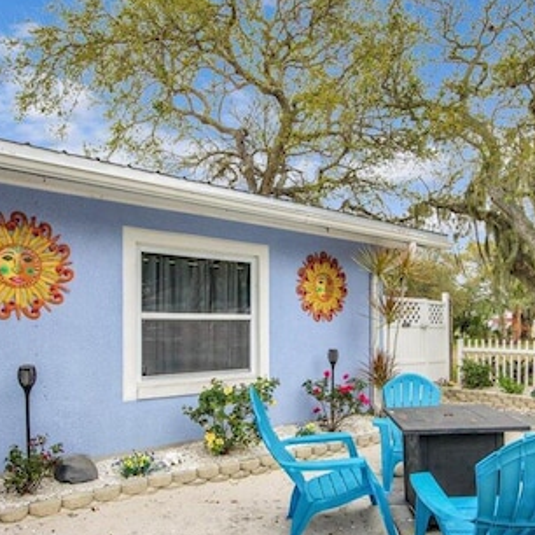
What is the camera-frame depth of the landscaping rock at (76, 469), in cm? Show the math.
Edges: (53, 469), (98, 469)
Physical size across the view ≈ 38.1 cm
Apparent size = 98 - 53 = 45 px
Focal length ≈ 510 px
Distance = focal length · physical size / apparent size = 510 · 38.1 / 45 = 431.8 cm
